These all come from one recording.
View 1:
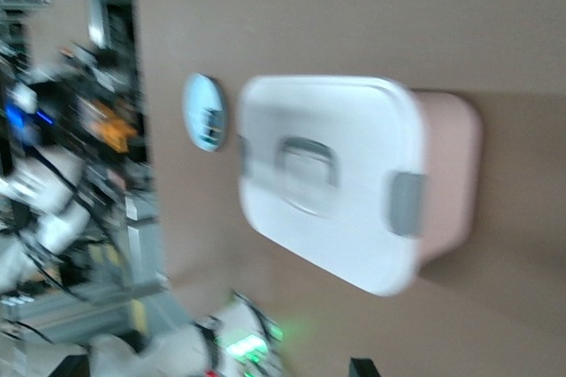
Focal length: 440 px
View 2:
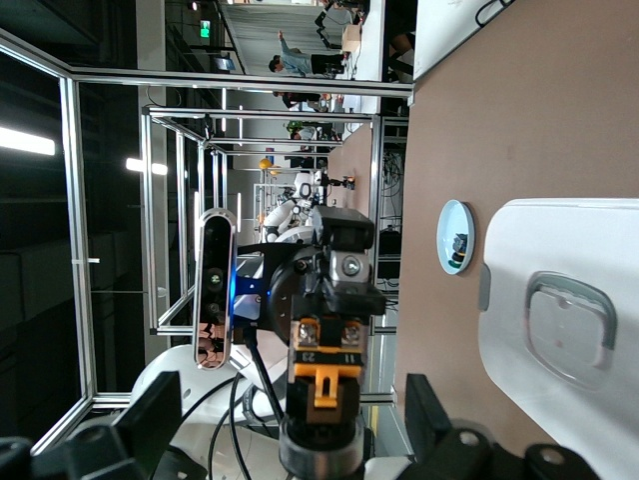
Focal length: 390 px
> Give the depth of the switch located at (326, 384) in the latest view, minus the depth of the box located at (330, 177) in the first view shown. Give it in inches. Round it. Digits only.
-13
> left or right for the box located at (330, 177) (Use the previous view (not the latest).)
right
